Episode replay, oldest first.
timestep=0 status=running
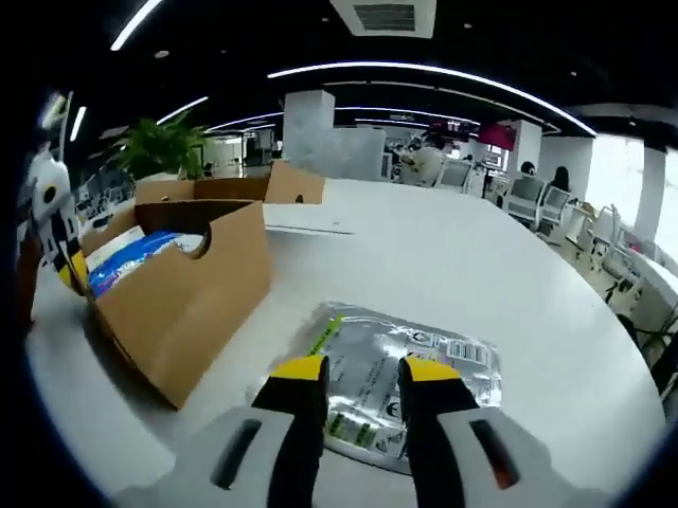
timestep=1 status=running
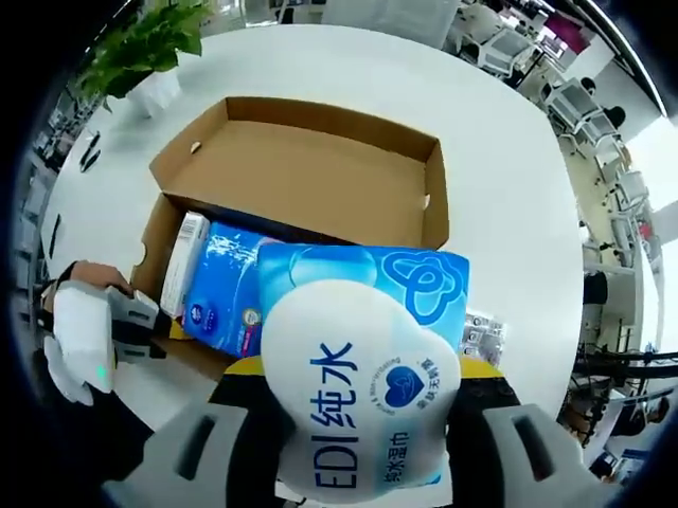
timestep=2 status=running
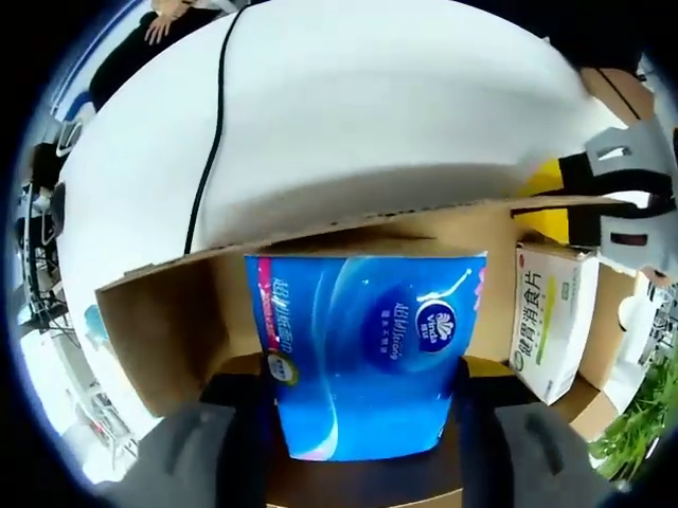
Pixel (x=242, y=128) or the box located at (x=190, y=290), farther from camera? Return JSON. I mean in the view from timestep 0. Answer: {"answer": "pixel (x=242, y=128)"}
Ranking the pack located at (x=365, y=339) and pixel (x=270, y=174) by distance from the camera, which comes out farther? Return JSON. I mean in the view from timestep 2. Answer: {"answer": "pixel (x=270, y=174)"}
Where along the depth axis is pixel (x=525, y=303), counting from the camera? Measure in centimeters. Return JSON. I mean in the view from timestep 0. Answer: {"answer_cm": 19.8}
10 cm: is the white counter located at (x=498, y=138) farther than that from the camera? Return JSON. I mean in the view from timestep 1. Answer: {"answer": true}
